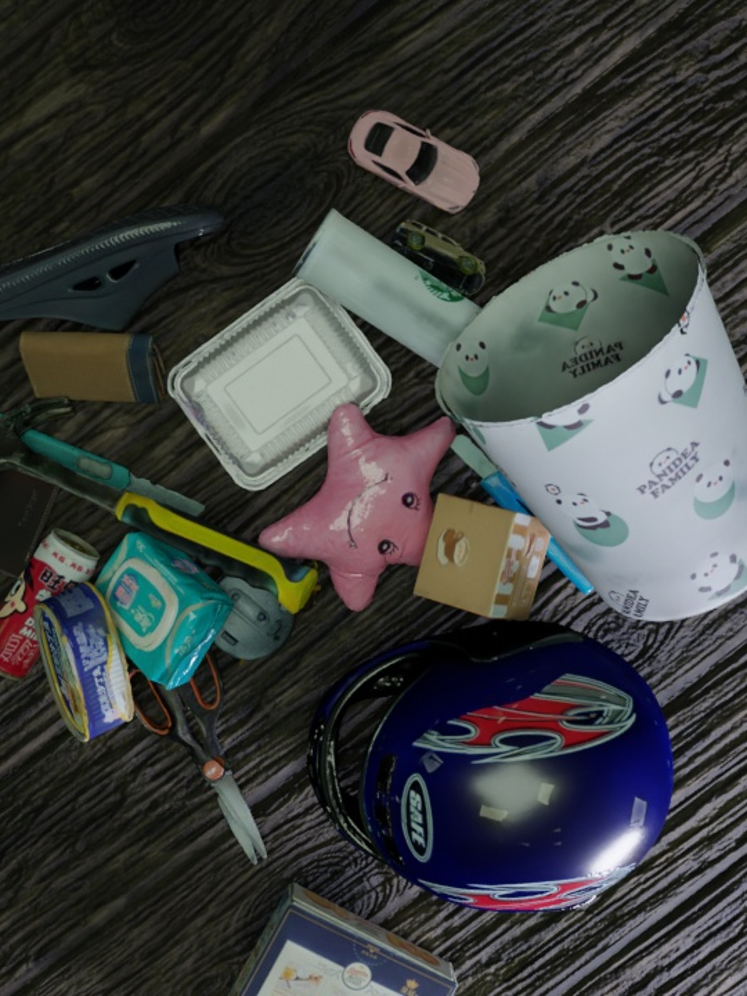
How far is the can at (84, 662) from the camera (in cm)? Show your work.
Edge pixels: (63, 590), (106, 733)
Physical size ~ 13.2 cm
Size in pixels = sqrt((106 - 63)**2 + (733 - 590)**2) = 149 px
Focal length ~ 1270 px
Distance = focal length * physical size / size in pixels = 1270 * 13.2 / 149 = 112.5 cm
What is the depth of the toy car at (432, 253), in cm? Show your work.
Edge pixels: (397, 226), (483, 284)
Physical size ~ 9.2 cm
Size in pixels = sqrt((483 - 397)**2 + (284 - 226)**2) = 104 px
Distance = focal length * physical size / size in pixels = 1270 * 9.2 / 104 = 112.3 cm
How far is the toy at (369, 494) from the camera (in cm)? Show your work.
Edge pixels: (451, 420), (342, 601)
Physical size ~ 18.9 cm
Size in pixels = sqrt((451 - 342)**2 + (601 - 420)**2) = 211 px
Distance = focal length * physical size / size in pixels = 1270 * 18.9 / 211 = 113.8 cm
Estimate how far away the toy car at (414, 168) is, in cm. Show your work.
Edge pixels: (352, 128), (476, 193)
Physical size ~ 12.4 cm
Size in pixels = sqrt((476 - 352)**2 + (193 - 128)**2) = 140 px
Distance = focal length * physical size / size in pixels = 1270 * 12.4 / 140 = 112.5 cm
